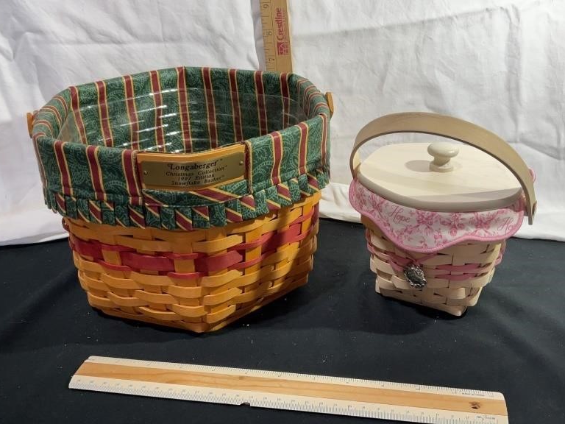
**distance camera the pink floral fabric liner at (435, 223)
Give it in centimetres.**
66.4 centimetres.

**How much does the pink floral fabric liner at (435, 223) measure along its longest side in centimetres?**
13.2 centimetres.

**Compute the depth of the engraved nameplate at (191, 169) in camera coordinates. Give it in centimetres.**
62.3 centimetres.

**What is the maximum extent of the wooden ruler at (289, 392) in centimetres?**
33.8 centimetres.

**how long the engraved nameplate at (191, 169) is in centimetres?**
7.6 centimetres.

